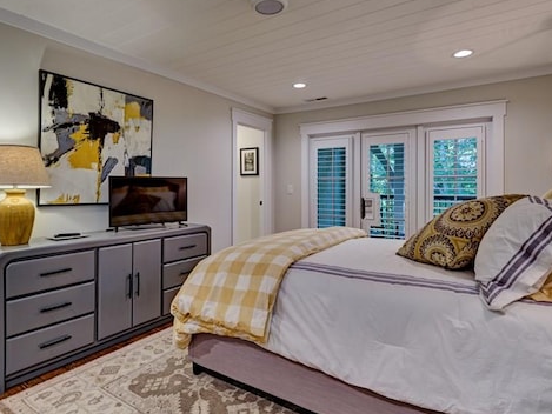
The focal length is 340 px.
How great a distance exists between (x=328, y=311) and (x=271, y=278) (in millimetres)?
326

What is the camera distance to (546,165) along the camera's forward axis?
3603 millimetres

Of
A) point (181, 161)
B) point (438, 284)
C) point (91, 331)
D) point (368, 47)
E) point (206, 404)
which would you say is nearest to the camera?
point (438, 284)

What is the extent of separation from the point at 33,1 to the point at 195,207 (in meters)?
2.29

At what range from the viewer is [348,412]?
159cm

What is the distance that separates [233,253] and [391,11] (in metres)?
1.91

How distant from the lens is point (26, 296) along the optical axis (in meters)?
1.98

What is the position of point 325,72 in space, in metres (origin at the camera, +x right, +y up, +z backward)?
(0.50, 1.38, -3.52)

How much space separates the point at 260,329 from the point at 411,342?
0.66 m

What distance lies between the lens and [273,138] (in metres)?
5.16

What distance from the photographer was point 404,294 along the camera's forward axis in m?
1.47

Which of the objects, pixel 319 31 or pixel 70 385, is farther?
pixel 319 31

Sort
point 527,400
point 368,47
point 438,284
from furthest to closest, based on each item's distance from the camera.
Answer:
point 368,47 → point 438,284 → point 527,400

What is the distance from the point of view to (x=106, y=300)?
242cm

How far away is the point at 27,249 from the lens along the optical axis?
6.47 feet

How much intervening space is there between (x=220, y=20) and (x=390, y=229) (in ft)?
10.4

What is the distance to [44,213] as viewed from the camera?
2468 millimetres

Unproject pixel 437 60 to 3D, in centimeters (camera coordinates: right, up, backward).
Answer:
(149, 137, -327)

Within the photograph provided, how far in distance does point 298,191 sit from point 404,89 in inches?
74.3

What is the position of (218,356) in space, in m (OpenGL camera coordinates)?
(-0.33, -0.84, -1.96)

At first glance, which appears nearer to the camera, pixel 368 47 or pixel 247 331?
pixel 247 331

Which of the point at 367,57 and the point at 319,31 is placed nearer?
the point at 319,31

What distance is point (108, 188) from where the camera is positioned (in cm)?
279
